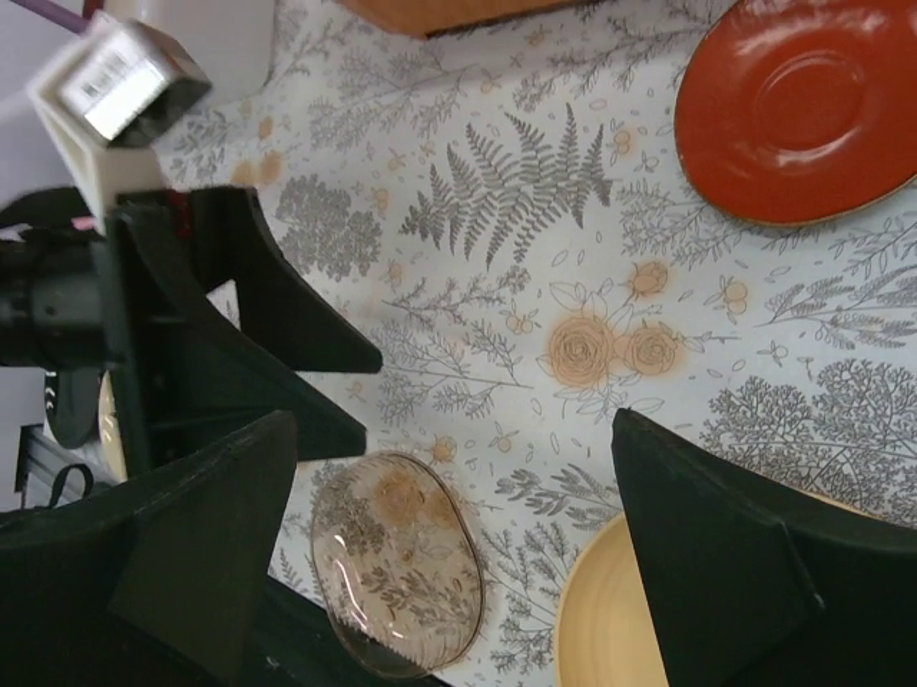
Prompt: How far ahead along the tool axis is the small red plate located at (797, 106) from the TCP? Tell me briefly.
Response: 17.6 cm along the approach axis.

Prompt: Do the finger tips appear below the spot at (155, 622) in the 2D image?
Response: No.

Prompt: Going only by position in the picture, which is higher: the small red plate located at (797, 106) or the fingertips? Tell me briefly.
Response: The small red plate located at (797, 106) is higher in the picture.

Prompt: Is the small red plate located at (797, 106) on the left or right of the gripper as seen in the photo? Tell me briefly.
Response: Right, that's it.

